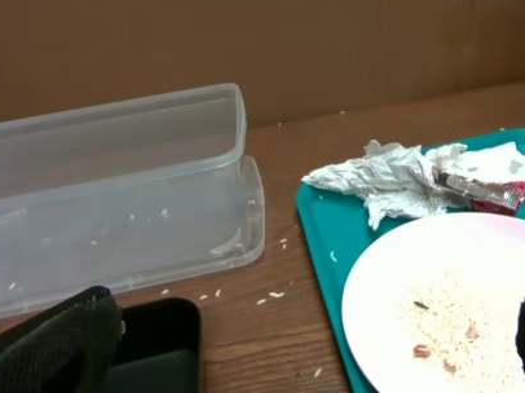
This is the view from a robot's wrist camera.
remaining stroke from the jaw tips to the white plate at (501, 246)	19.1 cm
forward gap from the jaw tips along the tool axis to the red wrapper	23.0 cm
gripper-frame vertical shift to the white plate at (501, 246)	12.8 cm down
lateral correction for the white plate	14.0 cm to the right
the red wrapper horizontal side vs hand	right
